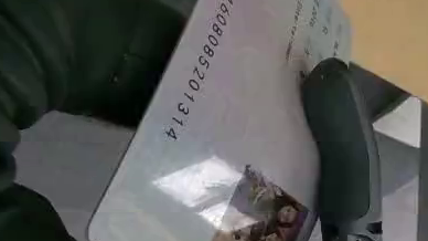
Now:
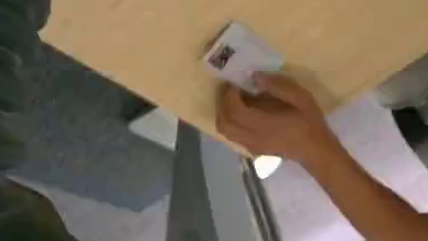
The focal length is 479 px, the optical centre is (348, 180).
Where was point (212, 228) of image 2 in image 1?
out of view
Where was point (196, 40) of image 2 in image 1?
out of view
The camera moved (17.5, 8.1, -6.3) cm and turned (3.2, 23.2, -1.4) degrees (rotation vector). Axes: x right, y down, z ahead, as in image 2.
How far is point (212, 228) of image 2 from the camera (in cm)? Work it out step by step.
Match in image 1: out of view, so can't triangulate
Estimated depth ≈ 135.8 cm
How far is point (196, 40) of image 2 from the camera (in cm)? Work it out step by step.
Match in image 1: out of view, so can't triangulate
Estimated depth ≈ 46.8 cm
